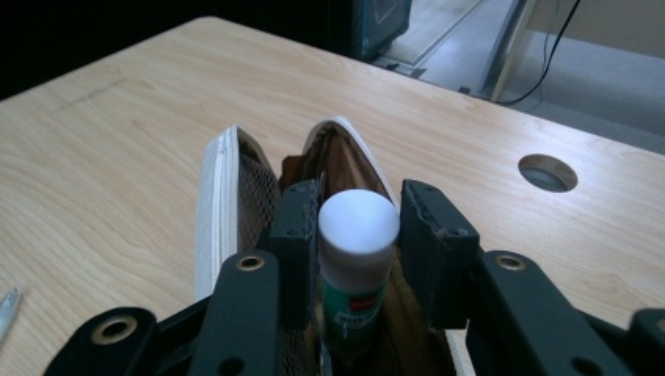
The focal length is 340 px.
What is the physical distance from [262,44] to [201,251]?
1.398 feet

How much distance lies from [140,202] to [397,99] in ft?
0.93

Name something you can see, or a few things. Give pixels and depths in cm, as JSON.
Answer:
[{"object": "glue stick", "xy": [356, 259], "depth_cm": 9.1}]

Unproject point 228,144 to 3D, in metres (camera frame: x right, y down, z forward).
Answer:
(-0.049, -0.021, 0.163)

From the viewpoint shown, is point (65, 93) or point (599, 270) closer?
point (599, 270)

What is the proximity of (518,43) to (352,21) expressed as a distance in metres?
0.68

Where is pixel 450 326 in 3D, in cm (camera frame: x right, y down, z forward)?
(2.8, 3.3, 8.0)

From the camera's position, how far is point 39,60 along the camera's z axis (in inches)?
29.92

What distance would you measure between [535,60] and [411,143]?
1.62 m

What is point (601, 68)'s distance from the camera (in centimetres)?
169.8

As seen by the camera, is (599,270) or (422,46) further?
(422,46)

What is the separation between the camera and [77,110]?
380mm

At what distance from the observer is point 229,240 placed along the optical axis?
11.0 cm

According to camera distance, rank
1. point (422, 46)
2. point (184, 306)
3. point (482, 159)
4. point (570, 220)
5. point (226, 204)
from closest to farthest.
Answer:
point (226, 204) < point (184, 306) < point (570, 220) < point (482, 159) < point (422, 46)

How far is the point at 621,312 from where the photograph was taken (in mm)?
219

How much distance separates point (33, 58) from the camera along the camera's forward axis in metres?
0.75

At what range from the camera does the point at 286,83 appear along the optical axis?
1.352 feet

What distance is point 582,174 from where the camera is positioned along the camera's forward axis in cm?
30.5
